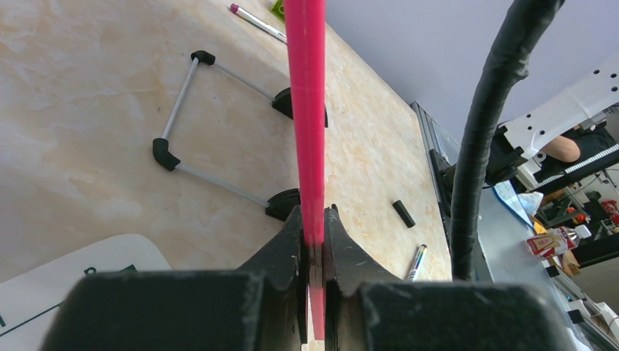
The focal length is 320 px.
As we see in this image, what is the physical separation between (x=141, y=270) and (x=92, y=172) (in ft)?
0.224

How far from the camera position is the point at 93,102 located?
0.714 feet

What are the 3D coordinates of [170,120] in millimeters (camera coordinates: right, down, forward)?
(-117, -45, 253)

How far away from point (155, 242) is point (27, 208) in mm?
65

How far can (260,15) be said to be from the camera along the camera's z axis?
1.616ft

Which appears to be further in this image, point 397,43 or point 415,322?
point 397,43

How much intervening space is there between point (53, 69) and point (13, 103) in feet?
0.133

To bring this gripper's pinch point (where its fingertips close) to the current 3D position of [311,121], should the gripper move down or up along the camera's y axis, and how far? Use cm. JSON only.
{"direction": "up", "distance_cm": 3.2}

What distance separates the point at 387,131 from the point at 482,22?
0.394 meters

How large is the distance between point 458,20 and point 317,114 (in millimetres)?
821

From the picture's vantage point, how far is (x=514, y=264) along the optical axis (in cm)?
69.8

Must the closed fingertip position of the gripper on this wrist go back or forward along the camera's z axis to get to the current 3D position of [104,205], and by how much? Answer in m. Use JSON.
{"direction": "forward", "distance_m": 0.037}

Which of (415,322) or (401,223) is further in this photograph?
(401,223)

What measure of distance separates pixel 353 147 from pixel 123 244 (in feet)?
1.118

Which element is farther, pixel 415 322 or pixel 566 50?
pixel 566 50

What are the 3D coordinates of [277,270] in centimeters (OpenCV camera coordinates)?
(-1.0, 2.5, 8.3)

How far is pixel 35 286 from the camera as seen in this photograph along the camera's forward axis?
0.482ft

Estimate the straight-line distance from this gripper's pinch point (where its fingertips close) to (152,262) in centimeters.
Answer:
10.9

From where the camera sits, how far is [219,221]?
0.236 meters

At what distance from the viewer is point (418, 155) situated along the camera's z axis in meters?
0.659

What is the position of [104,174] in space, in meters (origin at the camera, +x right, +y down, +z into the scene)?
(-0.132, -0.001, 0.197)

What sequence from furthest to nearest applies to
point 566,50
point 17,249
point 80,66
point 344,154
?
point 566,50, point 344,154, point 80,66, point 17,249

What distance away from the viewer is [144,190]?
0.209 metres

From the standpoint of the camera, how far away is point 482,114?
0.088 metres

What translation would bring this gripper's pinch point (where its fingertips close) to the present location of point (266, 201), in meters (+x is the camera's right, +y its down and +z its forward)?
(-0.043, 0.004, 0.131)

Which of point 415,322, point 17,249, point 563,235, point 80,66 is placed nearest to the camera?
point 415,322

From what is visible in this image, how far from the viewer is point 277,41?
481mm
